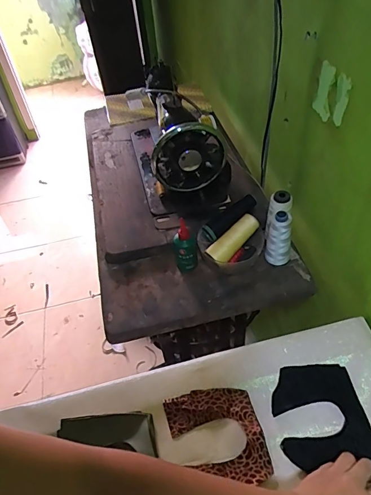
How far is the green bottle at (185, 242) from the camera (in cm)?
72.0
